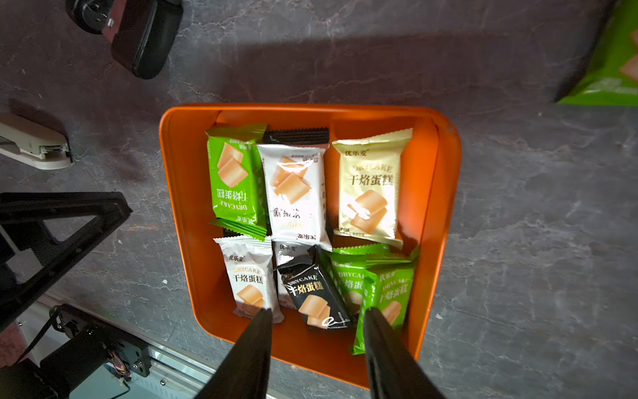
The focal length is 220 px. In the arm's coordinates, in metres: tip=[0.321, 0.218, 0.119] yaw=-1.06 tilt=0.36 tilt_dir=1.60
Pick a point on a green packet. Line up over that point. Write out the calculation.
Green packet: at (233, 153)
Spot straight below the gripper: (352, 229)
Gap right in the picture ≈ -0.090 m
Gap up in the picture ≈ 0.055 m
Picture right, in the arm's axes = (cos(yaw), sin(yaw)) = (cos(-1.06), sin(-1.06)) = (0.489, -0.872)
Picture up, in the arm's axes = (-sin(yaw), cos(yaw)) = (0.872, 0.489)
Move = gap right × picture right + gap up × picture up = -0.090 × (0.489, -0.872) + 0.055 × (0.872, 0.489) = (0.004, 0.105) m
Goal = tip + move = (0.321, 0.218) + (0.004, 0.105) = (0.325, 0.323) m
Length of the move = √(0.004² + 0.105²) = 0.105 m
Lined up already (within 0.02 m)? 0.105 ≥ 0.02, so no
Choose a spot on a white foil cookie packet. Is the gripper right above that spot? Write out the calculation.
White foil cookie packet: at (247, 252)
Spot straight below the gripper: (352, 229)
Gap right in the picture ≈ -0.092 m
Gap up in the picture ≈ -0.030 m
Picture right, in the arm's axes = (cos(yaw), sin(yaw)) = (cos(-1.06), sin(-1.06)) = (0.489, -0.872)
Picture up, in the arm's axes = (-sin(yaw), cos(yaw)) = (0.872, 0.489)
Move = gap right × picture right + gap up × picture up = -0.092 × (0.489, -0.872) + (-0.030) × (0.872, 0.489) = (-0.071, 0.066) m
Goal = tip + move = (0.321, 0.218) + (-0.071, 0.066) = (0.250, 0.284) m
Length of the move = √((-0.071)² + 0.066²) = 0.097 m
Lined up (within 0.02 m)? 0.097 ≥ 0.02, so no
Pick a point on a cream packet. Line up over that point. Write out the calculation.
Cream packet: at (371, 157)
Spot straight below the gripper: (352, 229)
Gap right in the picture ≈ 0.010 m
Gap up in the picture ≈ 0.054 m
Picture right, in the arm's axes = (cos(yaw), sin(yaw)) = (cos(-1.06), sin(-1.06)) = (0.489, -0.872)
Picture up, in the arm's axes = (-sin(yaw), cos(yaw)) = (0.872, 0.489)
Move = gap right × picture right + gap up × picture up = 0.010 × (0.489, -0.872) + 0.054 × (0.872, 0.489) = (0.052, 0.018) m
Goal = tip + move = (0.321, 0.218) + (0.052, 0.018) = (0.373, 0.236) m
Length of the move = √(0.052² + 0.018²) = 0.055 m
Lined up already (within 0.02 m)? 0.055 ≥ 0.02, so no
